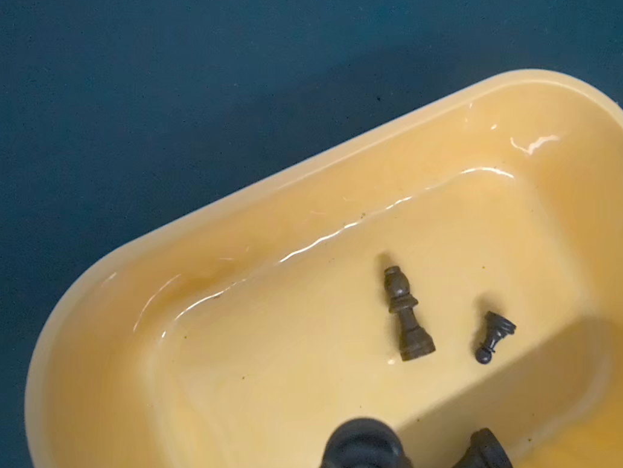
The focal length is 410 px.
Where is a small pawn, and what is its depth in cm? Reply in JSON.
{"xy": [492, 337], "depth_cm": 19.7}
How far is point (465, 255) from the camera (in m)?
0.209
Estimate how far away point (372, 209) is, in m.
0.206
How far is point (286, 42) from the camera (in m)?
0.220
